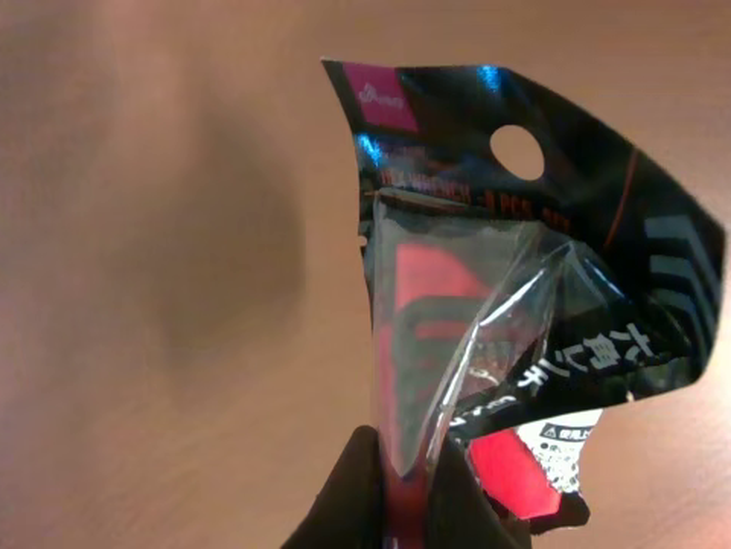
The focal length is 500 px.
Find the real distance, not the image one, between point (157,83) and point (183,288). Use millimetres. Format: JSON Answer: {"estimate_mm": 93}
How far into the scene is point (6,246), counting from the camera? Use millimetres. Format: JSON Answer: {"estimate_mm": 250}
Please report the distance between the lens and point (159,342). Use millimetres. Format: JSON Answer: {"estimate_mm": 238}
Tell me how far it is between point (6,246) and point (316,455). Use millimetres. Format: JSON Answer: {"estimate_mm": 181}
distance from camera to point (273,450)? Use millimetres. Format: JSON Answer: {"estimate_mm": 230}
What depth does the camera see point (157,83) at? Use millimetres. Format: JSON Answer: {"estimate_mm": 227}
